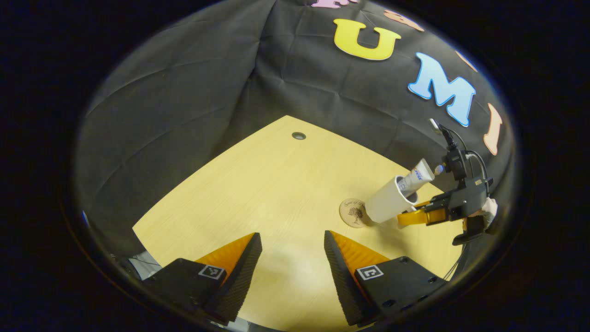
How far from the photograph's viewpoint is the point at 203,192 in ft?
1.099

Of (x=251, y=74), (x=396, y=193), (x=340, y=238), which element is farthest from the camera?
(x=251, y=74)

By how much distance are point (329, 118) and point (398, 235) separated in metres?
0.654

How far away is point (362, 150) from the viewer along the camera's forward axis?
0.618 m

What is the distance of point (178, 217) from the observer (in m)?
0.262

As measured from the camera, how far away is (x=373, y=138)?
63.9 cm

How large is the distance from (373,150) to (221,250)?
75.9 centimetres

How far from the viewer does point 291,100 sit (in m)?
0.722

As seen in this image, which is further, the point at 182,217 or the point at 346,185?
the point at 346,185

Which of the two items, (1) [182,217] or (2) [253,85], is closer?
(1) [182,217]

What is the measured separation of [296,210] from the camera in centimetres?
35.3

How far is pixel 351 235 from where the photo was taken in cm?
32.3

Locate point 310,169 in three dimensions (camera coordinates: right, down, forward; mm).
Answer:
(50, 6, 467)

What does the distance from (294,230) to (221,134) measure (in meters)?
0.808

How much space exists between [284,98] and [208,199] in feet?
2.262

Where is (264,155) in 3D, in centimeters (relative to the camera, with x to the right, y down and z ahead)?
(-10.2, -4.8, 48.1)

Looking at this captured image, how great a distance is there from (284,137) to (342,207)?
376 mm

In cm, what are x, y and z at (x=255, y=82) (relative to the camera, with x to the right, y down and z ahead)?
(-24.8, -59.8, 74.3)

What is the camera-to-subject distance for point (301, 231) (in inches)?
12.38

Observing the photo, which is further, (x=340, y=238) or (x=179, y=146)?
(x=179, y=146)

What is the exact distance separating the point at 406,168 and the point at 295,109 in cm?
70.4

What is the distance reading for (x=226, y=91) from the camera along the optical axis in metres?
0.645

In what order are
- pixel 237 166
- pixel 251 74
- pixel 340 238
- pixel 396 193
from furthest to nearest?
pixel 251 74 > pixel 237 166 > pixel 396 193 > pixel 340 238
